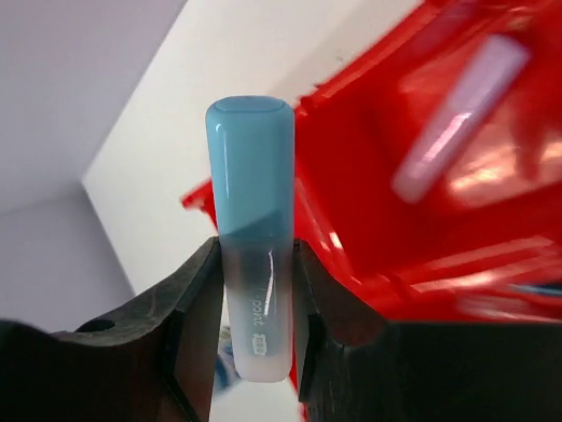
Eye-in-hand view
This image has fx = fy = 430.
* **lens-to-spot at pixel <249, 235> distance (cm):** 12.9
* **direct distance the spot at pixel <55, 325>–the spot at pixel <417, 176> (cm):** 66.5
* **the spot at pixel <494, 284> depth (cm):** 19.9
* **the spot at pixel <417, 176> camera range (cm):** 27.1
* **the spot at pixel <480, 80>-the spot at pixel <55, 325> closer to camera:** spot at pixel <480, 80>
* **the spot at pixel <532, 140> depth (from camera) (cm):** 23.4
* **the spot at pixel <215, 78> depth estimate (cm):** 40.4
